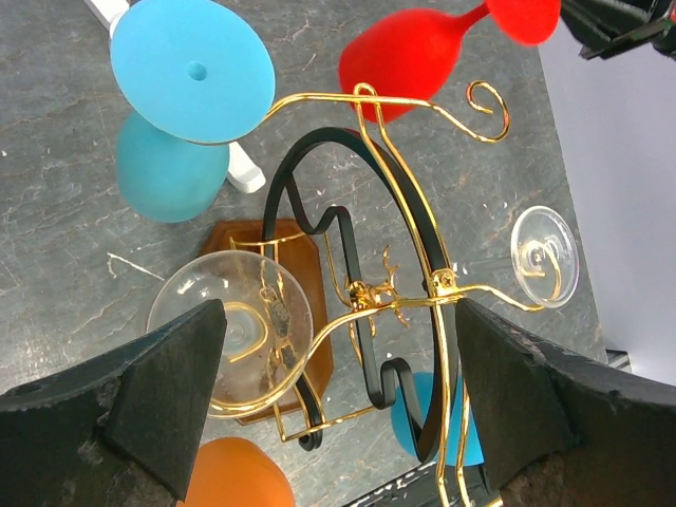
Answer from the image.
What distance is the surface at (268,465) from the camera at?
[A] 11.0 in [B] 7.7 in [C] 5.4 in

[A]

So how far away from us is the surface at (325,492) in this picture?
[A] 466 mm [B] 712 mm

[A]

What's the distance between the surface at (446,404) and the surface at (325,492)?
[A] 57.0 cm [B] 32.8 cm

[B]

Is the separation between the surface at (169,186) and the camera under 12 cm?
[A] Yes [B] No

[B]

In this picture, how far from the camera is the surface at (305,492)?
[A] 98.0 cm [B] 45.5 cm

[B]

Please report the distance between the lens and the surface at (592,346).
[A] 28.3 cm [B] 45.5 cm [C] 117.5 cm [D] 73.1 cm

[D]

